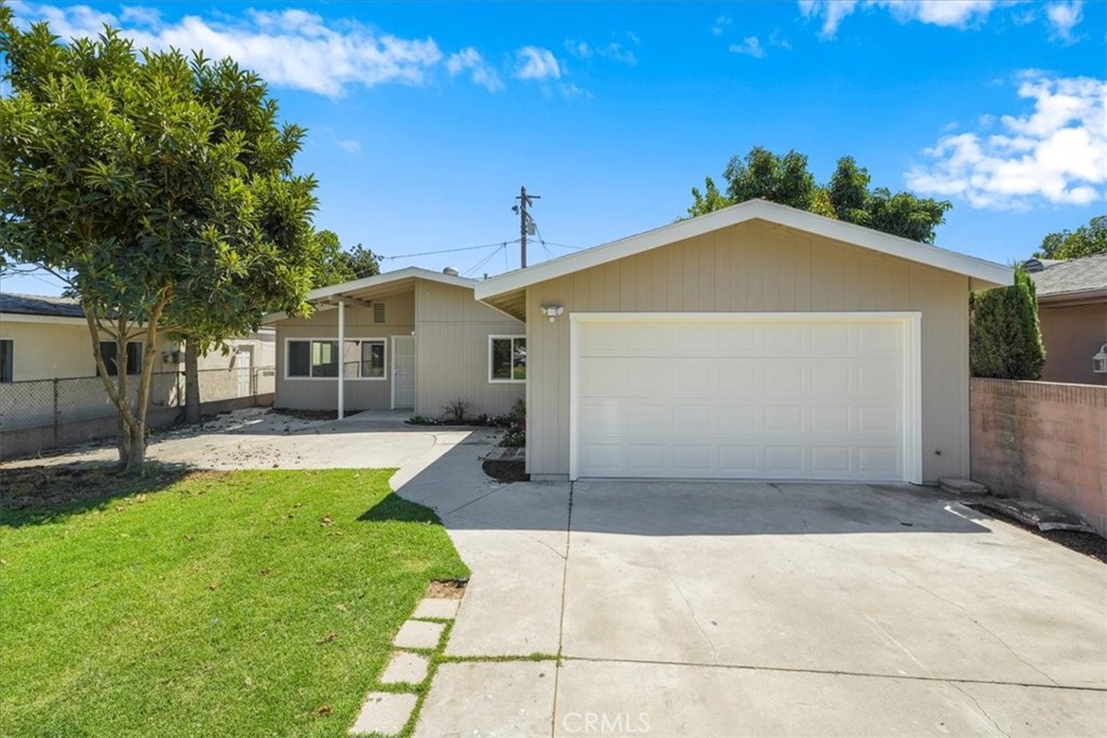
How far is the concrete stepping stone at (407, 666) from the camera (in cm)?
286.7
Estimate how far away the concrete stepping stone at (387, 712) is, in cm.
249.4
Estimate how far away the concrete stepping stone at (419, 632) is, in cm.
321.7
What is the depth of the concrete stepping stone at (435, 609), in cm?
357.4
